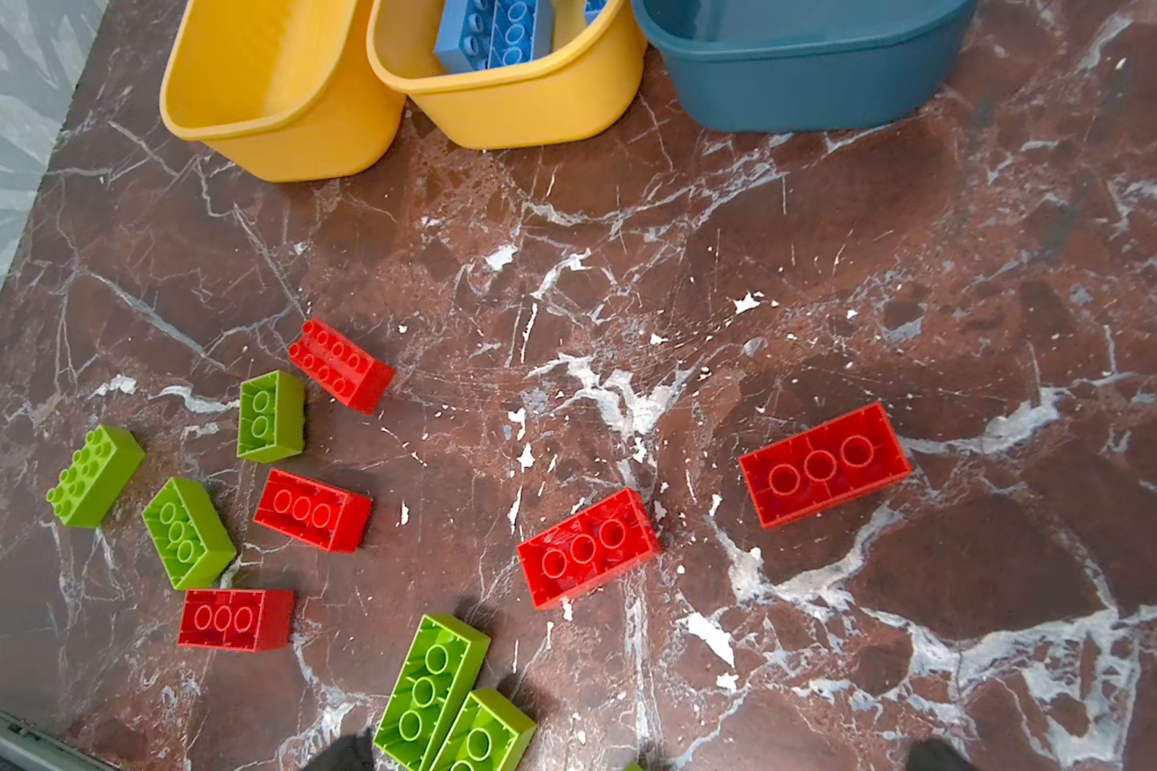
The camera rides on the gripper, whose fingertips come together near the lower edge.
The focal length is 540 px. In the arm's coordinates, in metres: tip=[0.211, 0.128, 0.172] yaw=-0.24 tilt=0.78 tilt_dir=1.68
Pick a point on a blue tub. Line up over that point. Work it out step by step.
Blue tub: at (786, 49)
Spot straight below the gripper: (739, 664)
Error right in the image: about 0.041 m
Error up in the image: about 0.240 m
Image right, in the arm's axes = (cos(yaw), sin(yaw)) = (cos(-0.24), sin(-0.24)) = (0.971, -0.238)
Image up, in the arm's axes = (-sin(yaw), cos(yaw)) = (0.238, 0.971)
Move = error right * image right + error up * image up = 0.041 * (0.971, -0.238) + 0.240 * (0.238, 0.971) = (0.097, 0.223) m
New position = tip + move = (0.211, 0.128) + (0.097, 0.223) = (0.308, 0.351) m
Length of the move = sqrt(0.097^2 + 0.223^2) = 0.243 m
Already lined up (within 0.02 m)? 0.243 >= 0.02, so no
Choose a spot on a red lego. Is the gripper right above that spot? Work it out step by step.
Red lego: at (844, 458)
Spot straight below the gripper: (739, 664)
Error right in the image: about 0.052 m
Error up in the image: about 0.081 m
Image right, in the arm's axes = (cos(yaw), sin(yaw)) = (cos(-0.24), sin(-0.24)) = (0.971, -0.238)
Image up, in the arm's axes = (-sin(yaw), cos(yaw)) = (0.238, 0.971)
Move = error right * image right + error up * image up = 0.052 * (0.971, -0.238) + 0.081 * (0.238, 0.971) = (0.070, 0.066) m
New position = tip + move = (0.211, 0.128) + (0.070, 0.066) = (0.281, 0.194) m
Length of the move = sqrt(0.070^2 + 0.066^2) = 0.096 m
Lined up (within 0.02 m)? 0.096 >= 0.02, so no
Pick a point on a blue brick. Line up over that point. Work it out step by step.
Blue brick: at (525, 13)
Spot straight below the gripper: (739, 664)
Error right in the image: about -0.107 m
Error up in the image: about 0.356 m
Image right, in the arm's axes = (cos(yaw), sin(yaw)) = (cos(-0.24), sin(-0.24)) = (0.971, -0.238)
Image up, in the arm's axes = (-sin(yaw), cos(yaw)) = (0.238, 0.971)
Move = error right * image right + error up * image up = -0.107 * (0.971, -0.238) + 0.356 * (0.238, 0.971) = (-0.019, 0.371) m
New position = tip + move = (0.211, 0.128) + (-0.019, 0.371) = (0.192, 0.499) m
Length of the move = sqrt((-0.019)^2 + 0.371^2) = 0.371 m
Already lined up (within 0.02 m)? 0.371 >= 0.02, so no
